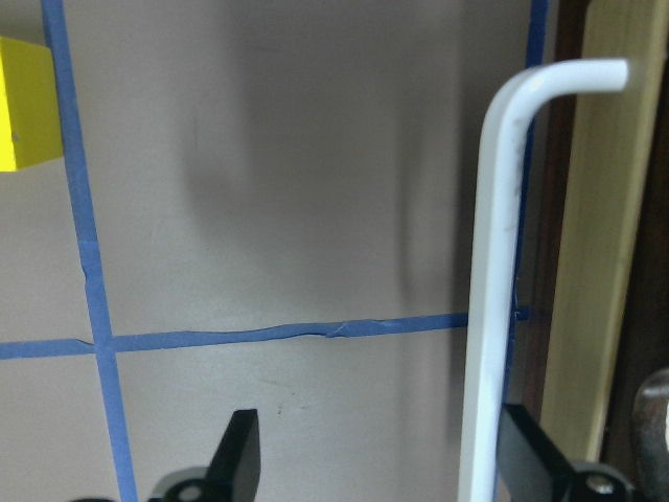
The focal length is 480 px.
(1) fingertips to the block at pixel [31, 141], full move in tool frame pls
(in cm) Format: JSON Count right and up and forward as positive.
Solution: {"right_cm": -14.4, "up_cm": 9.9, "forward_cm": 5.8}
